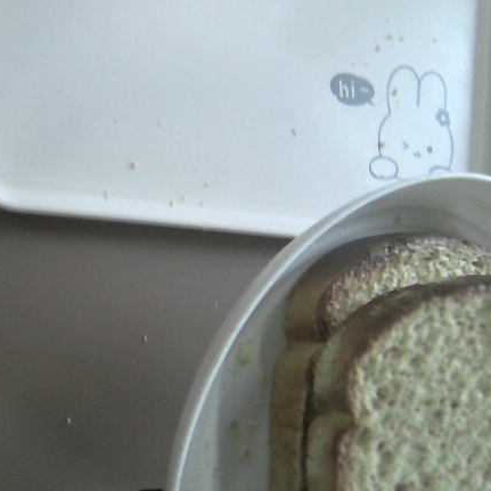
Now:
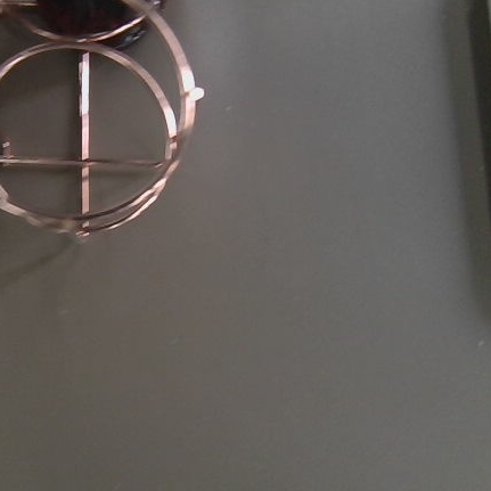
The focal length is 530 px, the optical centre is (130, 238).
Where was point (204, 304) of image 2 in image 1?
out of view
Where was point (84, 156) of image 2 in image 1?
out of view
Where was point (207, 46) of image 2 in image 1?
out of view
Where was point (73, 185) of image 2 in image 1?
out of view
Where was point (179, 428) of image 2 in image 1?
out of view
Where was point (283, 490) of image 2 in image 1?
out of view
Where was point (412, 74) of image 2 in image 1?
out of view
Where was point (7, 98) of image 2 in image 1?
out of view
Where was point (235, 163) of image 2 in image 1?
out of view
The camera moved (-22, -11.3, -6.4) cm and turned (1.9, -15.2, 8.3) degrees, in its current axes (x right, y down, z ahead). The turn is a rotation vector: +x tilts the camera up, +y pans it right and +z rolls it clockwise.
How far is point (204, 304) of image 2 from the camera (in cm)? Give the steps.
In image 1: out of view, so can't triangulate
Depth by eye ≈ 29.0 cm
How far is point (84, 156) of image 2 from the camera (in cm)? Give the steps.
In image 1: out of view, so can't triangulate
Depth by eye ≈ 28.8 cm
